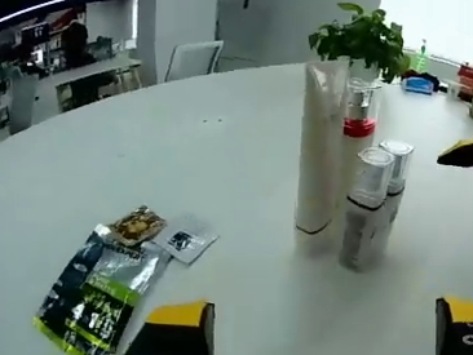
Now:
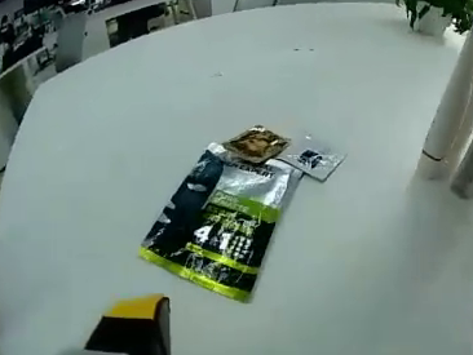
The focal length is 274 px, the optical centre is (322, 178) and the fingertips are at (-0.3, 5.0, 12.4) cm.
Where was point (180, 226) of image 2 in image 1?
[63, 302]
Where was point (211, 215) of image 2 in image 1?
[85, 295]
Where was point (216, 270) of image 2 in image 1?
[85, 345]
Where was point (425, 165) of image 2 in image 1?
[304, 240]
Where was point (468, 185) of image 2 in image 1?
[355, 256]
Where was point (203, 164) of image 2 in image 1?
[89, 245]
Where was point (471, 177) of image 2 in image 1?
[356, 248]
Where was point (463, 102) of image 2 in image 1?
[328, 164]
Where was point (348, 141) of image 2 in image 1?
[225, 220]
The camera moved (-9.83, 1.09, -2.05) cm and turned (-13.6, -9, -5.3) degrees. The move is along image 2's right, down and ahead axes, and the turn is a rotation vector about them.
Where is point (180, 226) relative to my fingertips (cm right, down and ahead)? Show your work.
Same point in image 1: (63, 302)
Lens distortion: too large to triangulate
Depth by eye ≈ 23.1 cm
Right of the camera ≈ -13.4 cm
Down from the camera ≈ 4.6 cm
Offset = (right, down, depth) - fingertips = (-13.4, 4.6, 23.1) - (-0.3, 5.0, 12.4) = (-13.1, -0.4, 10.7) cm
Between the fingers? no
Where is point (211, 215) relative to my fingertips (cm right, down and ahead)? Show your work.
Same point in image 1: (85, 295)
Lens distortion: too large to triangulate
Depth by eye ≈ 24.3 cm
Right of the camera ≈ -10.5 cm
Down from the camera ≈ 3.5 cm
Offset = (right, down, depth) - fingertips = (-10.5, 3.5, 24.3) - (-0.3, 5.0, 12.4) = (-10.2, -1.5, 11.9) cm
Between the fingers? no
